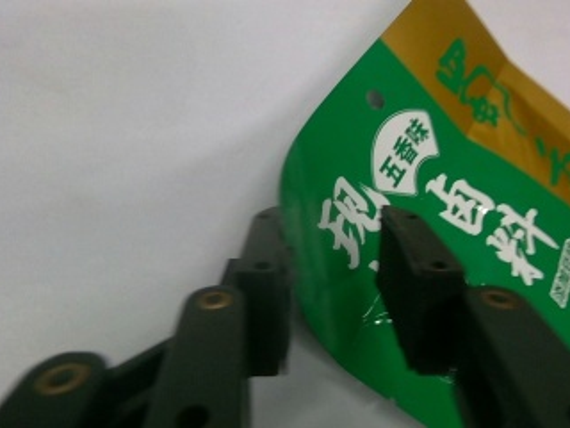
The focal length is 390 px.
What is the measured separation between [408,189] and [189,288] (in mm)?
74

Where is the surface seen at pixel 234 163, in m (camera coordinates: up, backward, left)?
(0.016, -0.122, 0.016)

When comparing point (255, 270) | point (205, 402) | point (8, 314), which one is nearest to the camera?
point (205, 402)

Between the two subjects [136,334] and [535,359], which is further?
[136,334]

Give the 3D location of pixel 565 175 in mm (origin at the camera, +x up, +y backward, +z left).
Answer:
(16, -156, -117)

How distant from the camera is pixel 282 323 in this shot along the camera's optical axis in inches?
2.92

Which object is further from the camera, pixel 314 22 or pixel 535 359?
pixel 314 22

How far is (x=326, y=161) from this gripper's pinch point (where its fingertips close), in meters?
0.023

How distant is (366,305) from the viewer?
0.313 ft

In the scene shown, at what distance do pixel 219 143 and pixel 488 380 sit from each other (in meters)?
0.096

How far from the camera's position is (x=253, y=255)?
3.05 inches

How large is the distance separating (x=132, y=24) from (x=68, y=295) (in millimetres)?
88

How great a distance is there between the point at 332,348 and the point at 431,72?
11.2cm

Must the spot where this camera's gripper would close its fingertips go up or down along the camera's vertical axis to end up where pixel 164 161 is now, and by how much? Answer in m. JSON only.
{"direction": "up", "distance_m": 0.022}

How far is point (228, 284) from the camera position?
7.6cm

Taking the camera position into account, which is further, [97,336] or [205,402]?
[97,336]

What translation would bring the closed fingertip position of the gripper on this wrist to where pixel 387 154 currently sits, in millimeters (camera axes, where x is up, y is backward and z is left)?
(25, -9, -19)

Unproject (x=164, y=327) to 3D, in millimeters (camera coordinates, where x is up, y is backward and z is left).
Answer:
(-30, -102, 32)

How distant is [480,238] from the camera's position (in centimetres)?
13.3

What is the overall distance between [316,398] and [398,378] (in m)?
0.023

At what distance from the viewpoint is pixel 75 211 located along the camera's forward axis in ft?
0.344

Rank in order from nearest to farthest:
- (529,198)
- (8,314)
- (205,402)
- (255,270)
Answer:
(205,402), (255,270), (8,314), (529,198)

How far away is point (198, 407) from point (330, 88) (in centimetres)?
12.1

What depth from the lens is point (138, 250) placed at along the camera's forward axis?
0.348ft

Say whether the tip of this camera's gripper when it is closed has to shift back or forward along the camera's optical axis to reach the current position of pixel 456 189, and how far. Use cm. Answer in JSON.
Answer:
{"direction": "forward", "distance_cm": 2.7}

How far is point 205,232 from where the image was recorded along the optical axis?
113 millimetres

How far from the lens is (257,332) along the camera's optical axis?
0.242 ft
